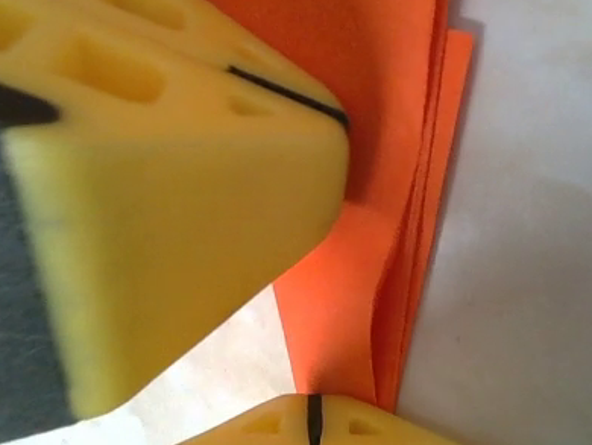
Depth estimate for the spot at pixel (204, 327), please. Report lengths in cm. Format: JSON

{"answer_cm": 6.5}

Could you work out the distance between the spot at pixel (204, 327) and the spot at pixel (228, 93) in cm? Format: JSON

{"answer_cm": 2.5}

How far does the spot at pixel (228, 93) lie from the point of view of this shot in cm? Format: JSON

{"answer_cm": 6.3}

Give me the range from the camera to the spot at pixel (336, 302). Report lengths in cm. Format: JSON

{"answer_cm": 8.6}

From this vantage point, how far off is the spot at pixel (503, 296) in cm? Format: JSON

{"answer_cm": 7.2}

